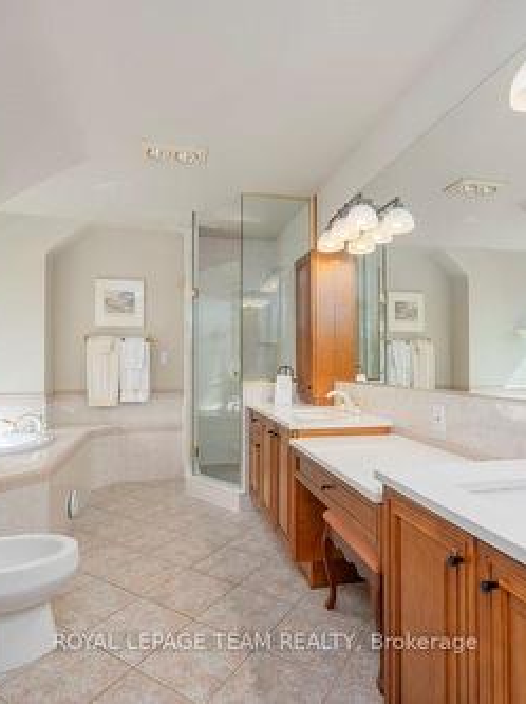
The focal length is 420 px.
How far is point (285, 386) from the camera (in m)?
3.215
